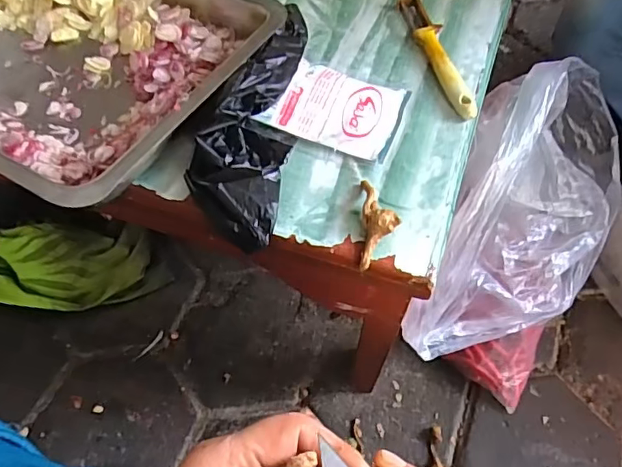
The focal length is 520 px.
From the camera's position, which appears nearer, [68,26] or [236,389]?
[68,26]

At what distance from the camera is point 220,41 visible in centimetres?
48.4

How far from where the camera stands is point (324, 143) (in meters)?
0.443

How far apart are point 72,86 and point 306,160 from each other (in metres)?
0.227

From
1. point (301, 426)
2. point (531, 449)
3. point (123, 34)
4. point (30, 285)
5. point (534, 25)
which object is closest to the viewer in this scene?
point (301, 426)

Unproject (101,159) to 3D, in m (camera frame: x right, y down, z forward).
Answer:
(-0.160, -0.057, 0.399)

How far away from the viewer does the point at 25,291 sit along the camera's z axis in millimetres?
700

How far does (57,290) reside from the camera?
2.333ft

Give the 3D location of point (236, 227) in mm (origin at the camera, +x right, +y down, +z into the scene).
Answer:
(-56, -5, 389)

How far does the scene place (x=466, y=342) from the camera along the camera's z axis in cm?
60.3

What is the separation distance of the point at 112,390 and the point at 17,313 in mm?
180

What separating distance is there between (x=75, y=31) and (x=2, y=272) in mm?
373

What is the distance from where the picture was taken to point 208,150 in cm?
40.0

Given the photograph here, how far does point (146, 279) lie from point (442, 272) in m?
0.428

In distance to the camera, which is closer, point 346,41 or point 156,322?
point 346,41

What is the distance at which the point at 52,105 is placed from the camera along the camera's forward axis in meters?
0.455

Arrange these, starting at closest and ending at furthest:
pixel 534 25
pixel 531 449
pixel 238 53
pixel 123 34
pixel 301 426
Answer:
pixel 301 426
pixel 238 53
pixel 123 34
pixel 531 449
pixel 534 25

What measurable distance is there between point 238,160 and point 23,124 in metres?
0.190

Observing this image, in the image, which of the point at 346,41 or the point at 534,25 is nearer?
the point at 346,41

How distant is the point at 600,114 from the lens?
0.581 m

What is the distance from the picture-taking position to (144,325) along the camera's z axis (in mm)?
729

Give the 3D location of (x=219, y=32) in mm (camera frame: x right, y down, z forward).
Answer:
(-87, -191, 494)

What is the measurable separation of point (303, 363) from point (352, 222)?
1.156ft
